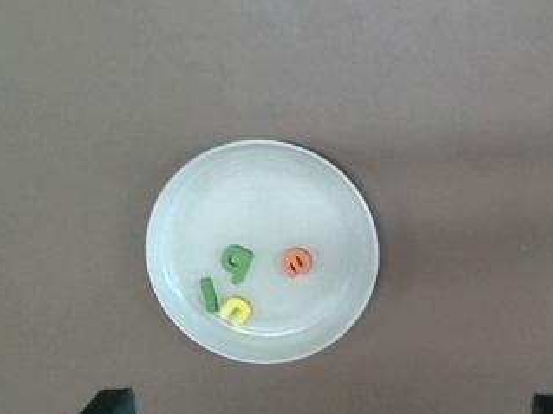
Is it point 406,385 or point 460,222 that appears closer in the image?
point 460,222

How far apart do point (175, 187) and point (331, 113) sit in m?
0.146

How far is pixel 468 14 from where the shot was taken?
53.6cm

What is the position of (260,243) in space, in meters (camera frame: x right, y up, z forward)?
(-0.012, -0.031, 0.604)

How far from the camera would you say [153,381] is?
2.142 ft

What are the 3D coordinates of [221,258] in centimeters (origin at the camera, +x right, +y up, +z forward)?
(-4.6, -4.5, 61.1)

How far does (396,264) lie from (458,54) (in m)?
0.191

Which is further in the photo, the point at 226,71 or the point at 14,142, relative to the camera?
the point at 14,142

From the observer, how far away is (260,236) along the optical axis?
60.3 cm

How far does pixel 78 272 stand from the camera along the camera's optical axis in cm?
64.2

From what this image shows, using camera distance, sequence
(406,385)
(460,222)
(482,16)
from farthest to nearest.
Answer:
(406,385) → (460,222) → (482,16)

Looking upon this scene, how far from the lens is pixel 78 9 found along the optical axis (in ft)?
1.935

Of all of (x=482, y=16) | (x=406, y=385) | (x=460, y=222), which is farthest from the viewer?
(x=406, y=385)

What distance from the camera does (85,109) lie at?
0.608m

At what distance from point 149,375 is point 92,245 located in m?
0.131

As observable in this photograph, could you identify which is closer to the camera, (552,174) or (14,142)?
(552,174)

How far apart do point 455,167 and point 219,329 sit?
0.832 feet

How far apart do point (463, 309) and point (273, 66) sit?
0.272 meters

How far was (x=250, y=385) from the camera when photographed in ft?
2.094

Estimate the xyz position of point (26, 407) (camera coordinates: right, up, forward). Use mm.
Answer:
(-228, -186, 679)

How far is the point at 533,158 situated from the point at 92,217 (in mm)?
391

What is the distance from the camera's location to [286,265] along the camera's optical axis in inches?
23.70

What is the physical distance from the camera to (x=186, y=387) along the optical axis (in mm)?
649
